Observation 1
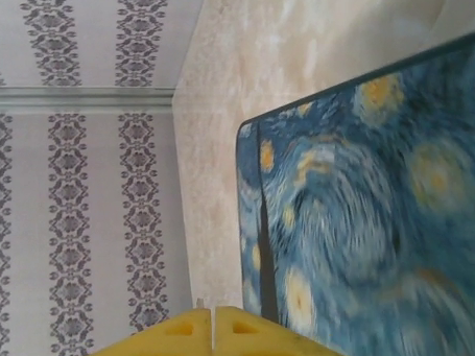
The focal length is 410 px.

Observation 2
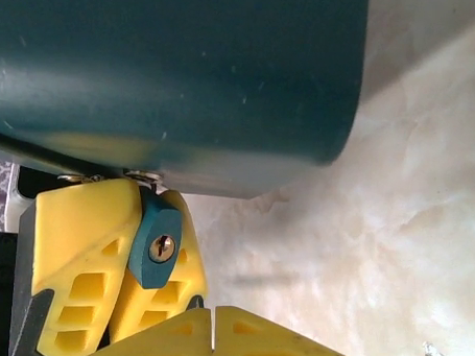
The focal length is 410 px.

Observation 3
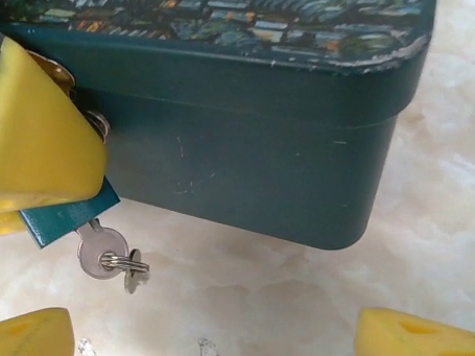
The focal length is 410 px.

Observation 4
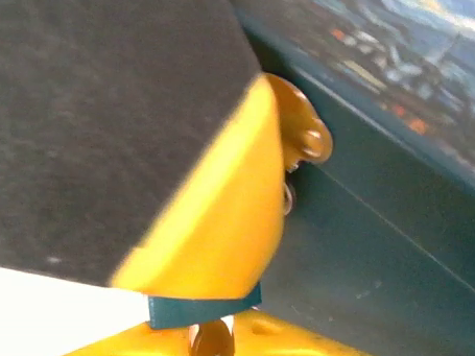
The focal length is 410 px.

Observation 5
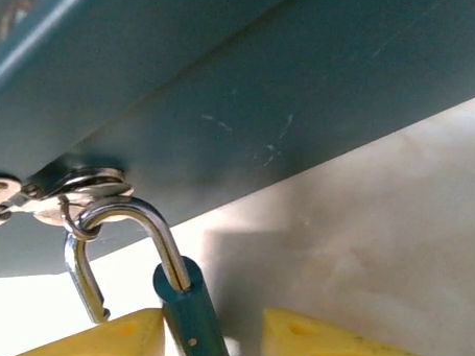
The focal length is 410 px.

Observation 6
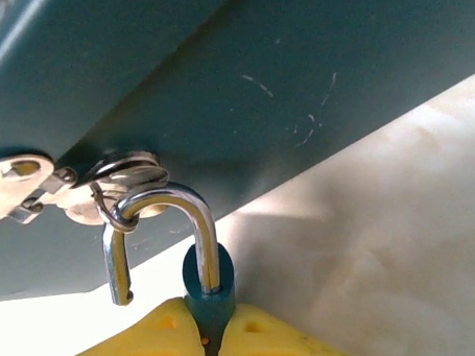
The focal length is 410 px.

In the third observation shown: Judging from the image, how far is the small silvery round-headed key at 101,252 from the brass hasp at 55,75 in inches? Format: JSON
{"result_in": 1.9}
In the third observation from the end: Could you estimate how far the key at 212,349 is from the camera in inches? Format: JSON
{"result_in": 3.0}
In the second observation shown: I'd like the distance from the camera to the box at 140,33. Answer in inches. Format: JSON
{"result_in": 2.5}
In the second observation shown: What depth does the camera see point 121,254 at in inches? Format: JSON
{"result_in": 4.6}
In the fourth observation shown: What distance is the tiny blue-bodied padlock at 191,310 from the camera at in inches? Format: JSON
{"result_in": 2.9}
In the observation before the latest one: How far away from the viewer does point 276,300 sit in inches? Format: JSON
{"result_in": 4.0}
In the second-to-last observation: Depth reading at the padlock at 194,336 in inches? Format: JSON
{"result_in": 3.4}
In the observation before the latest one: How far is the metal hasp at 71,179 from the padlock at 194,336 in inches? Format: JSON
{"result_in": 1.6}
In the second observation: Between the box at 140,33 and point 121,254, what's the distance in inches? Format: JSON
{"result_in": 2.9}
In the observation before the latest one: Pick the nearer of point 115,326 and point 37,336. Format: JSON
{"result": "point 115,326"}
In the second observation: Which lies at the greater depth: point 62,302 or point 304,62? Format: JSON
{"result": "point 62,302"}
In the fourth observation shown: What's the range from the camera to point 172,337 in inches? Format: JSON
{"result_in": 2.9}
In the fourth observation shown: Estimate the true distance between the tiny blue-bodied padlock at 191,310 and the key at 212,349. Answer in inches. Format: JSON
{"result_in": 0.3}
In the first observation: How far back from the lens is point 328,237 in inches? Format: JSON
{"result_in": 4.9}
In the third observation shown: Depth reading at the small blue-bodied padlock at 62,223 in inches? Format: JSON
{"result_in": 4.0}
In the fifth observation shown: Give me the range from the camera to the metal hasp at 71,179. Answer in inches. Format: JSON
{"result_in": 2.8}
